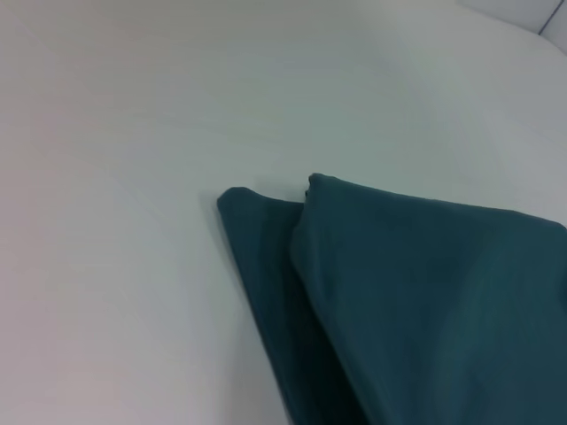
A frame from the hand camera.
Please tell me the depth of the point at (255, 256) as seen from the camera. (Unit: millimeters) 301 mm from the camera.
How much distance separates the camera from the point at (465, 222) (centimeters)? It's 41.6 cm away.
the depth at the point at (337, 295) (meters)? Close to 0.300 m.
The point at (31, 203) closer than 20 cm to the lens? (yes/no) No.
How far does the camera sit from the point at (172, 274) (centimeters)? I'd estimate 27.1 cm.
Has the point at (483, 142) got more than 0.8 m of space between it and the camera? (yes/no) No.
